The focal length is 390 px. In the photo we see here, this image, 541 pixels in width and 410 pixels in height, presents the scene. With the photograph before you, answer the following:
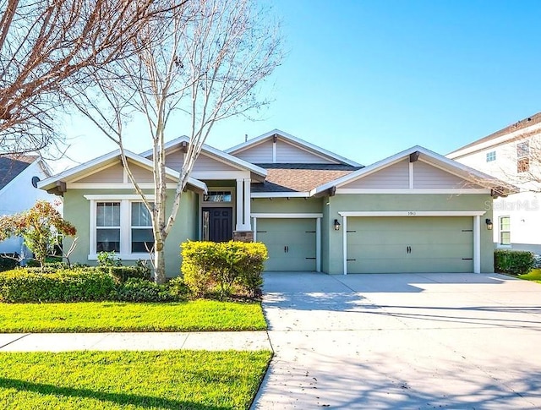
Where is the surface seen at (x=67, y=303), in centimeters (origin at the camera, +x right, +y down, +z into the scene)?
(-438, 213, 837)

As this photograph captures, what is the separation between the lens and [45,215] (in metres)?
10.7

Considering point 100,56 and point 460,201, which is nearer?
point 100,56

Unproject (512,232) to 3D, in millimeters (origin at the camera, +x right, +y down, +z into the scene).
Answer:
(11370, 1270, 18219)

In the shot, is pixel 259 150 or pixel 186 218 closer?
pixel 186 218

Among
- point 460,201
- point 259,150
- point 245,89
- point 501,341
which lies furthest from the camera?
point 259,150

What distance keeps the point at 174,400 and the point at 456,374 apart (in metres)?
3.24

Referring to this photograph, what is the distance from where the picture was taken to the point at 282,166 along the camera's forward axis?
677 inches

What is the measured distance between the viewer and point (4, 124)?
3.48 meters

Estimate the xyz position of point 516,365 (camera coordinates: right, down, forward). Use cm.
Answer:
(309, 202, 488)

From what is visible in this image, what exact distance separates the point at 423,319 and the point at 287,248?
7355mm

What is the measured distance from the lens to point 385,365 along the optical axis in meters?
4.88

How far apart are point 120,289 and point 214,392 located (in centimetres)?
550

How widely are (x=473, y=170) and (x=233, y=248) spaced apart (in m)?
9.08

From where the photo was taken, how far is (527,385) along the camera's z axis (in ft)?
14.1

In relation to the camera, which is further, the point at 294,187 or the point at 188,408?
the point at 294,187

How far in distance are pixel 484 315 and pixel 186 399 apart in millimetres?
6121

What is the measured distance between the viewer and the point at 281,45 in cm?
1057

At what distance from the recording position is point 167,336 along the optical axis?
6148 mm

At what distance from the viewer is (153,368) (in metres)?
4.65

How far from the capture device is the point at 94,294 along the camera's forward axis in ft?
28.3

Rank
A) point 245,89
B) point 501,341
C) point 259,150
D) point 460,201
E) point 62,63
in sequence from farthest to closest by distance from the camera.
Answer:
point 259,150
point 460,201
point 245,89
point 501,341
point 62,63

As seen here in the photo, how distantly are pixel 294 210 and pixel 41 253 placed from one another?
803 centimetres
